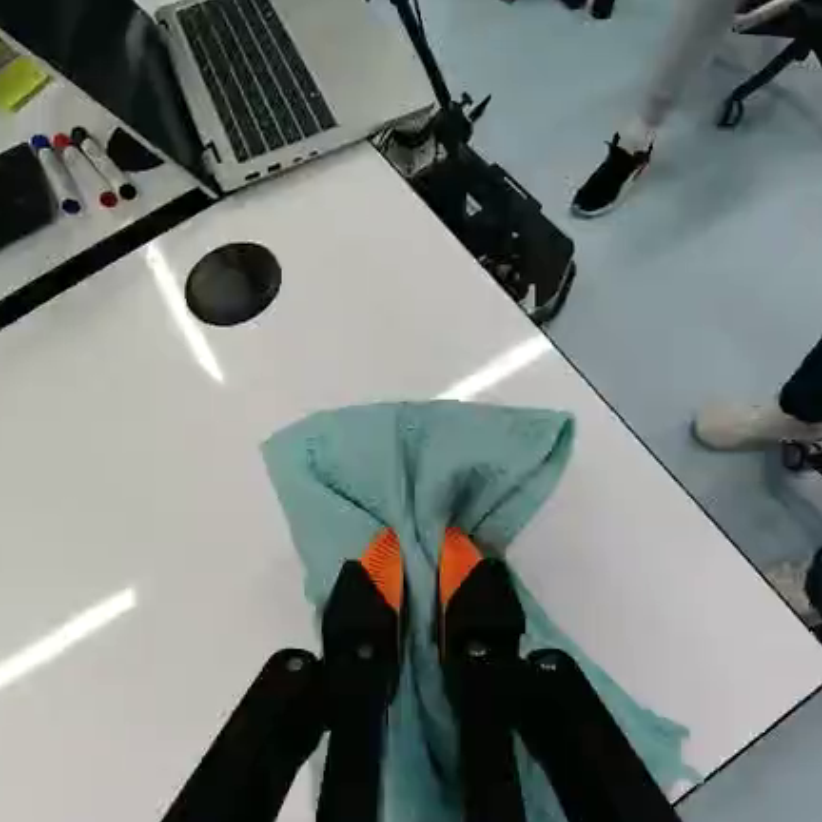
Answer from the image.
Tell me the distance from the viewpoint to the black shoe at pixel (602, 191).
51.2 inches.
